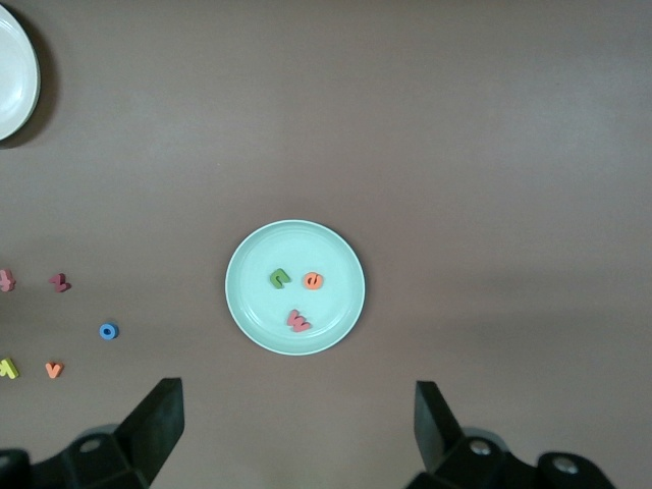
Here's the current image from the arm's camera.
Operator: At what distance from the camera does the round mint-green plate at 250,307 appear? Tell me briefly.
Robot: In camera coordinates, the round mint-green plate at 250,307 has a depth of 58.7 cm.
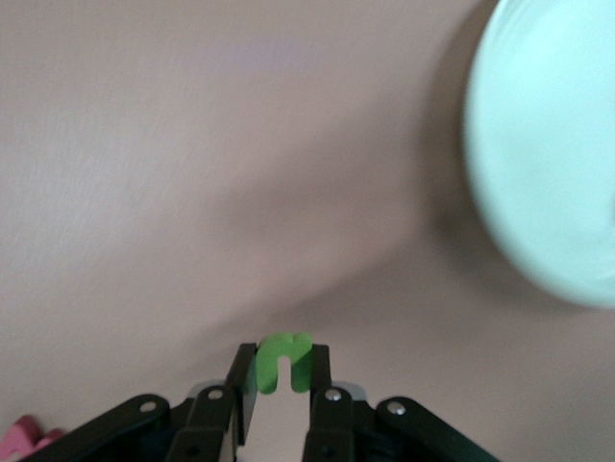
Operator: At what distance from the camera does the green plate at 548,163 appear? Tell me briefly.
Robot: In camera coordinates, the green plate at 548,163 has a depth of 20.0 cm.
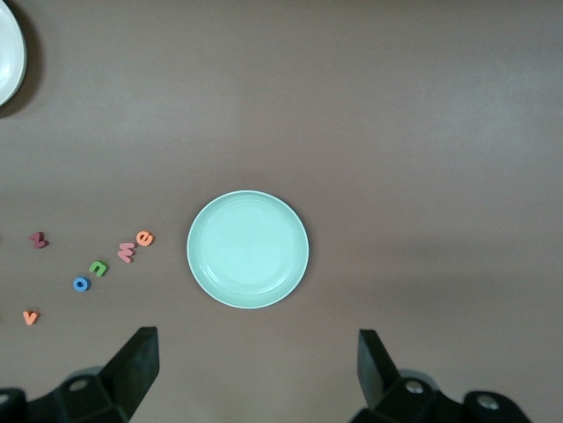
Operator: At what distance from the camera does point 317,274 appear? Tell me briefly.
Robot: In camera coordinates, point 317,274 has a depth of 58.9 cm.
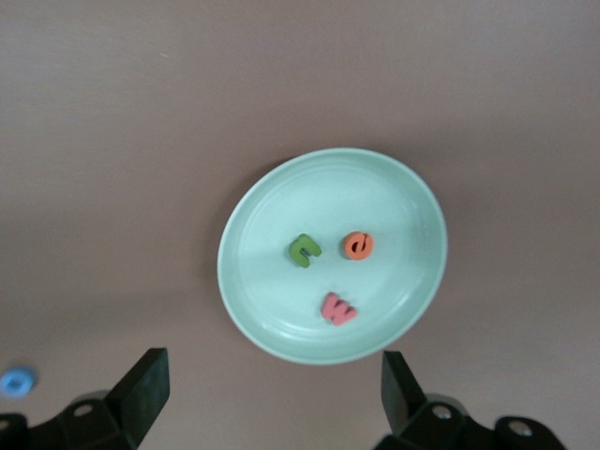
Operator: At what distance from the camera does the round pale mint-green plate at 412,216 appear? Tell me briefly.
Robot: In camera coordinates, the round pale mint-green plate at 412,216 has a depth of 32.3 cm.
